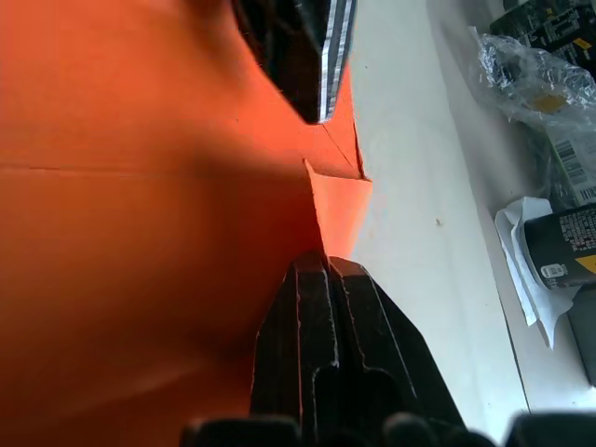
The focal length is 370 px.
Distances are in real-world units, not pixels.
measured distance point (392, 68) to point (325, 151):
9.9 cm
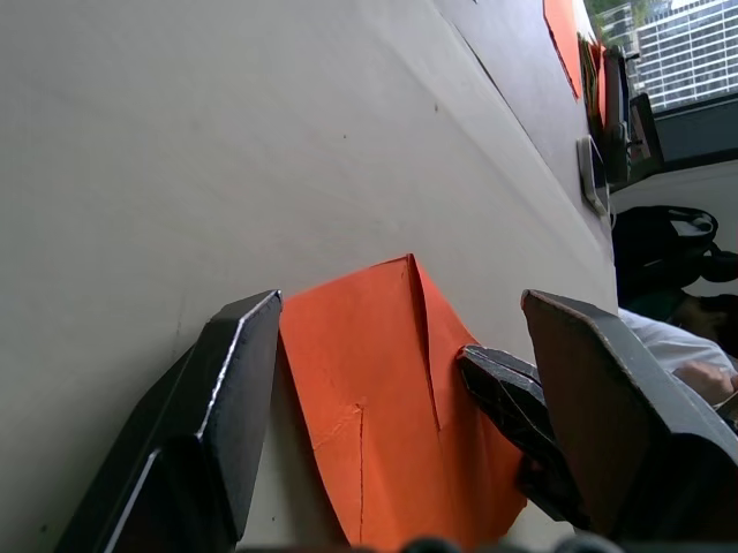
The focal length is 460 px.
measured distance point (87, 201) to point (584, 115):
59.7 cm
